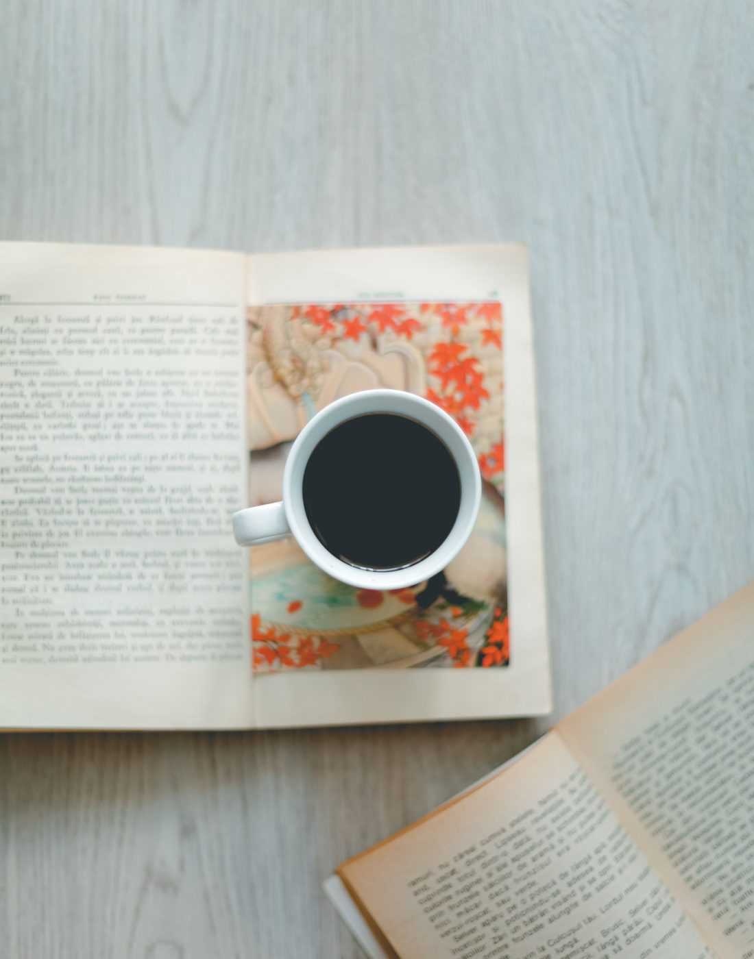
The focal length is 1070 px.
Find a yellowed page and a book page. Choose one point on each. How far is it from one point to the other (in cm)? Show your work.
Yellowed page: at (521, 489), depth: about 47.2 cm
Book page: at (415, 355), depth: about 47.2 cm
Offset across the image: about 7.6 cm
Depth offset = 47.2 - 47.2 = 0.0 cm
Total distance = sqrt(offset across the image^2 + depth offset^2) = sqrt(7.6^2 + 0.0^2) = 7.6 cm
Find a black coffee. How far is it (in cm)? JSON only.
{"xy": [382, 492], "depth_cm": 44.0}
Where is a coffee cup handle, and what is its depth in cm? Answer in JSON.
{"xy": [260, 525], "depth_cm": 41.2}
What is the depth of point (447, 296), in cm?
47.3
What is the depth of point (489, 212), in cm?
48.3
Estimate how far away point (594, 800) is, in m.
0.47
